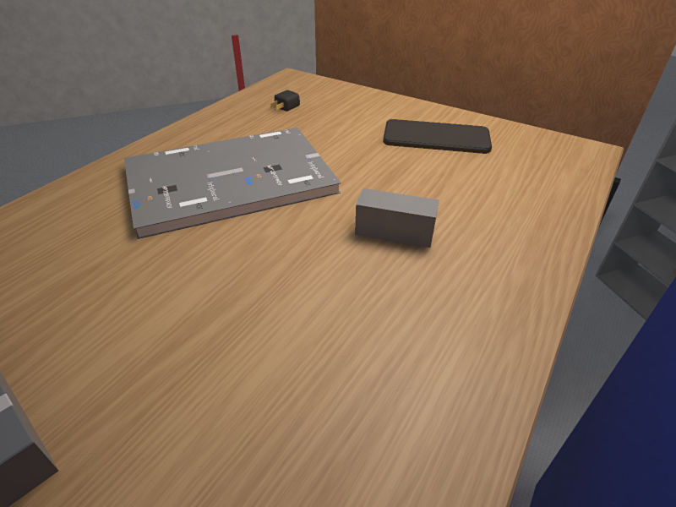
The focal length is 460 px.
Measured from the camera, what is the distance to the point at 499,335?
382 mm

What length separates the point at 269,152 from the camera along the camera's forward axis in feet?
1.92

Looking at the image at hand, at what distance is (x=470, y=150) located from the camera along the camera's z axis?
0.62 meters

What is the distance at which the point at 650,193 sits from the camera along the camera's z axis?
1.55 metres

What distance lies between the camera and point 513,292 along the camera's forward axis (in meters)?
0.42

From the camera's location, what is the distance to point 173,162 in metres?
0.56

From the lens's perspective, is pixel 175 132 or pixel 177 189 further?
pixel 175 132

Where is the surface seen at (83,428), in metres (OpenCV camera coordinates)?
(-0.176, 0.121, 0.318)

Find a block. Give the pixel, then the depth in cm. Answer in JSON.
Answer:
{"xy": [395, 217], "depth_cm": 45.5}

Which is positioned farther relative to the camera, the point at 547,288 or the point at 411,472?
the point at 547,288

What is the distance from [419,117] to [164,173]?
38.1 cm

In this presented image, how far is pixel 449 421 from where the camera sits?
324 millimetres

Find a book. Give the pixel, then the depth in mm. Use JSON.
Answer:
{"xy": [224, 180], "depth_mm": 535}

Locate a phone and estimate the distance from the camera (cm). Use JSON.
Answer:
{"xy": [438, 136], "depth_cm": 63.6}

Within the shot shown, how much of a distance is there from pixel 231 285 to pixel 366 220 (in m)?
0.15

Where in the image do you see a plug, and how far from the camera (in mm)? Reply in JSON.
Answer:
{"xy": [286, 100], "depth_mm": 700}

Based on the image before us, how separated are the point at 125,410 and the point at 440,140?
1.620ft

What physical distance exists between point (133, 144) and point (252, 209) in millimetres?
243

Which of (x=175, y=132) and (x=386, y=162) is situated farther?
(x=175, y=132)

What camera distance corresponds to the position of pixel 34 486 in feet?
0.94

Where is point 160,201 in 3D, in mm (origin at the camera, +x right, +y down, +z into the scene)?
(-193, -57, 502)
